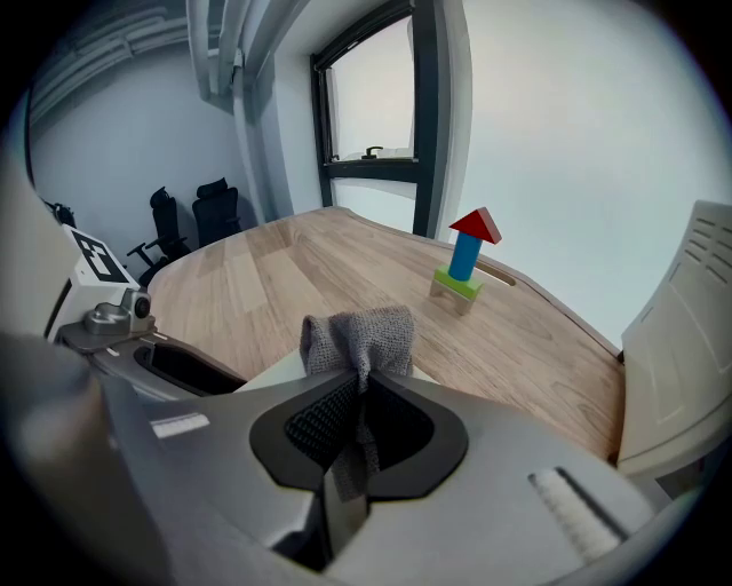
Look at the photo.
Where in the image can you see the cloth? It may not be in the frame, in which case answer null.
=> (359, 338)
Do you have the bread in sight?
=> Nope.
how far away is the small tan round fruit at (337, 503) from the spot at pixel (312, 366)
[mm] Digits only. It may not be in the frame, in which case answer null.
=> null
